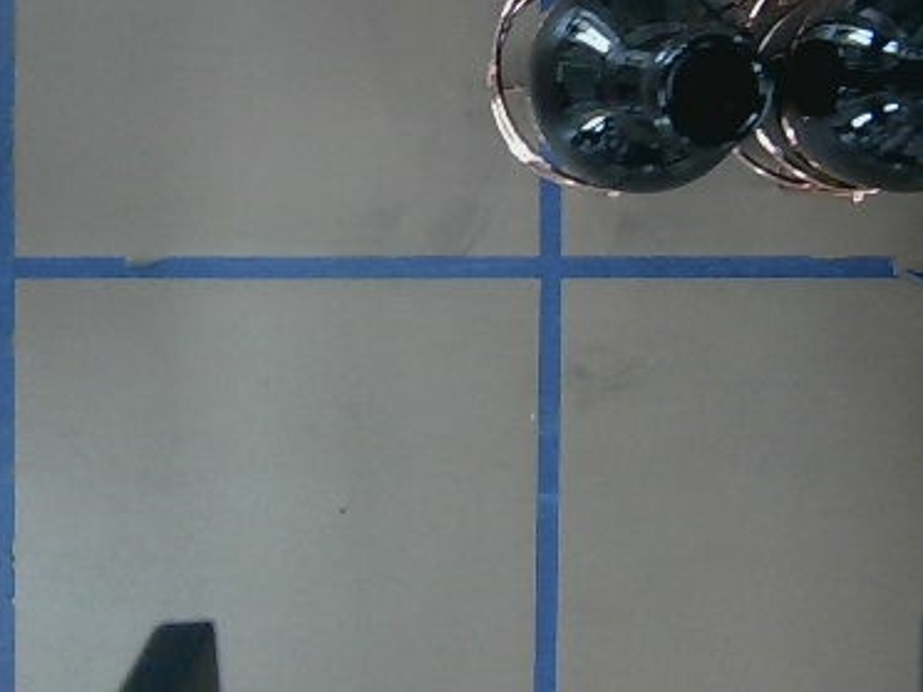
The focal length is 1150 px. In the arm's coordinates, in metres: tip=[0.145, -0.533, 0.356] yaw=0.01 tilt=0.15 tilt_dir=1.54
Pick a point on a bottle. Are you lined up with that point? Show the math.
Bottle: at (678, 90)
Spot straight below the gripper: (504, 373)
Error right in the image ≈ 0.036 m
Error up in the image ≈ 0.090 m
Image right, in the arm's axes = (cos(yaw), sin(yaw)) = (cos(0.01), sin(0.01)) = (1.000, 0.010)
Image up, in the arm's axes = (-sin(yaw), cos(yaw)) = (-0.010, 1.000)
Move = error right × image right + error up × image up = 0.036 × (1.000, 0.010) + 0.090 × (-0.010, 1.000) = (0.035, 0.090) m
New position = tip + move = (0.145, -0.533) + (0.035, 0.090) = (0.180, -0.443) m
Distance to move = √(0.035² + 0.090²) = 0.097 m
Lined up (within 0.02 m)? 0.097 ≥ 0.02, so no
